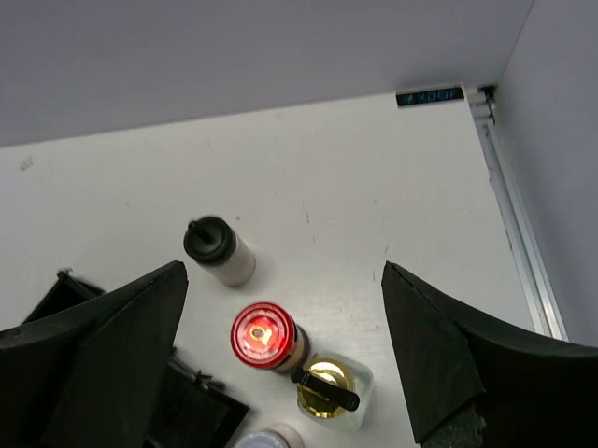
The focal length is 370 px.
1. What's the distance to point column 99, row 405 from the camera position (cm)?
It's roughly 8.5 cm from the lens.
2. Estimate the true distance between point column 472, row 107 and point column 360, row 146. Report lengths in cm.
It comes to 20.3 cm.
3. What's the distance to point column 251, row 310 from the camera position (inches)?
Depth: 14.9 in.
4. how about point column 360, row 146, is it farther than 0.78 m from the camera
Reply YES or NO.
NO
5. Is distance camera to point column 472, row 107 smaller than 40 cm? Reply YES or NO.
NO
